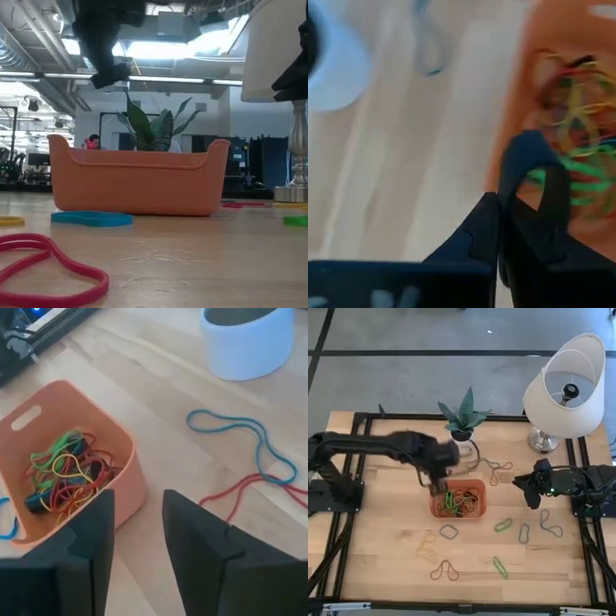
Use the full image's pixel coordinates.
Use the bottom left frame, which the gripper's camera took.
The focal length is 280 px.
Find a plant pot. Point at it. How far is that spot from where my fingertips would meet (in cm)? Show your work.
Where the fingertips would meet: at (140, 508), depth ≈ 10.9 cm
Plant pot: at (247, 340), depth ≈ 29.9 cm
Forward = object depth − fingertip depth = 29.9 − 10.9 = 19.0 cm
Right of the fingertips ≈ 13.5 cm
Down from the fingertips ≈ -15.0 cm
Total distance = √(forward² + right² + down²) = √(19.0² + 13.5² + (-15.0)²) = 27.7 cm
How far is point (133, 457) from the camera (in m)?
0.238
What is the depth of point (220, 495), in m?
0.272
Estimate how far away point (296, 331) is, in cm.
35.4
